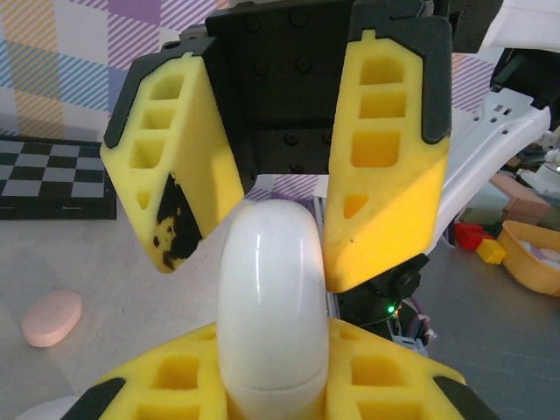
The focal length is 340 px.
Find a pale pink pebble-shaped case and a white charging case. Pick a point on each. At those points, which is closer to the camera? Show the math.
Pale pink pebble-shaped case: pixel (53, 316), depth: about 34.3 cm
White charging case: pixel (270, 298), depth: about 5.5 cm
Depths: 5.5 < 34.3
Closer to the camera: white charging case
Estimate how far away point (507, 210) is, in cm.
81.2
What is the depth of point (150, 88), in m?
0.104
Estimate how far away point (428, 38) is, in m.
0.085
